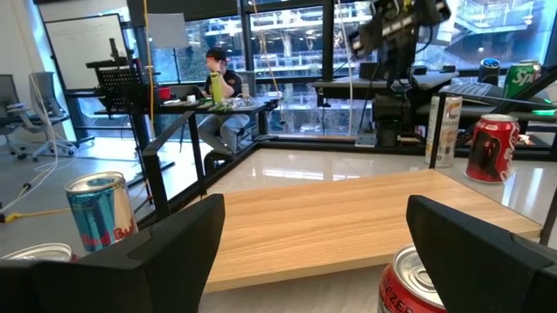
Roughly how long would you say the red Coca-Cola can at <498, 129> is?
Judging from the image, the red Coca-Cola can at <498, 129> is about 12.5 cm long.
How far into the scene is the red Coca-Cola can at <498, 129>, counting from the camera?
The distance between the lens and the red Coca-Cola can at <498, 129> is 49.5 cm.
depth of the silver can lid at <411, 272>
The distance between the lens and the silver can lid at <411, 272> is 16.2 cm.
